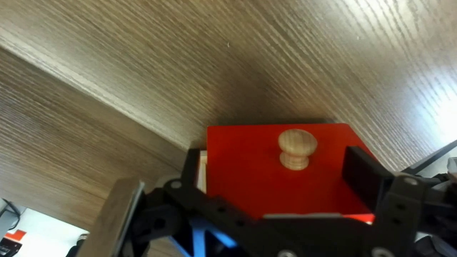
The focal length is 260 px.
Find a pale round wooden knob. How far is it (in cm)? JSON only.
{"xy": [297, 146], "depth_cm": 16.5}
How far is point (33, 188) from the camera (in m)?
0.257
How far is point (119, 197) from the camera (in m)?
0.103
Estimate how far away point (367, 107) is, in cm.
21.9
